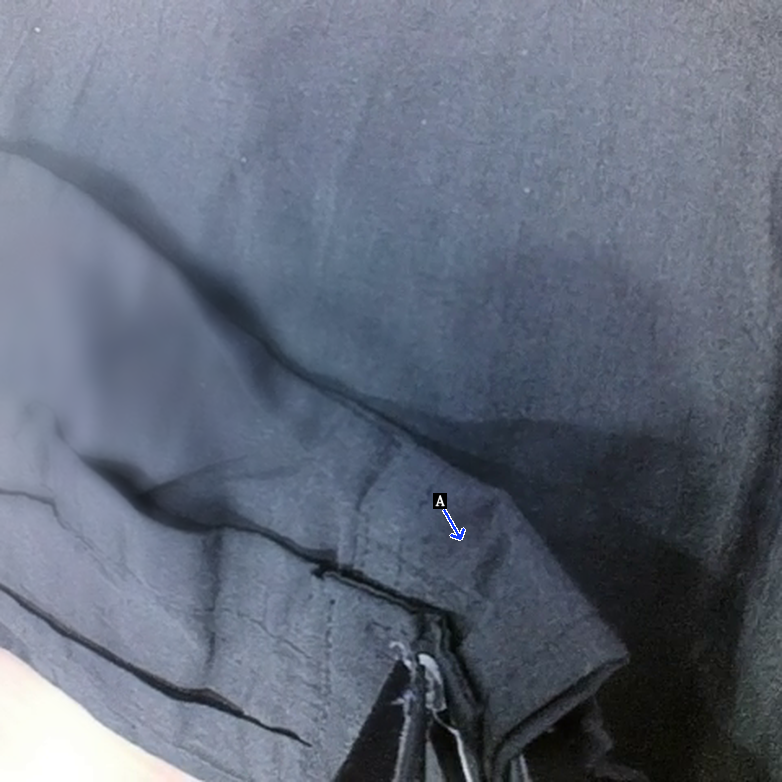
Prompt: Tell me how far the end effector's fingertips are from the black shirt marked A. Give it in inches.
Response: Close to 1.1 inches.

